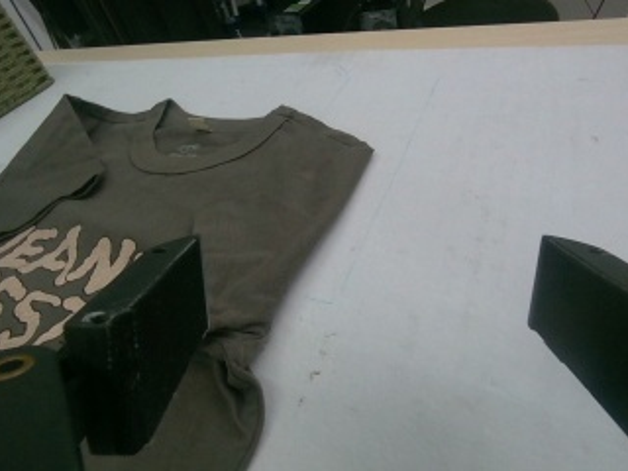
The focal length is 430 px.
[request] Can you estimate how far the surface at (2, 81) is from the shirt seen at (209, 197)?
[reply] 359 mm
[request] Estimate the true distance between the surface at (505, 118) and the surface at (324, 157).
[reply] 113 mm
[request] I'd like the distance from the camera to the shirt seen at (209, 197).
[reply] 272 mm
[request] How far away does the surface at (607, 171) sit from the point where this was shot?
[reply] 207 mm
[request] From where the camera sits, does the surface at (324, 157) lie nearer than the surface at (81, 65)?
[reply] Yes
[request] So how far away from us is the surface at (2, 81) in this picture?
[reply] 466 mm
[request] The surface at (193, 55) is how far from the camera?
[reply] 483 mm
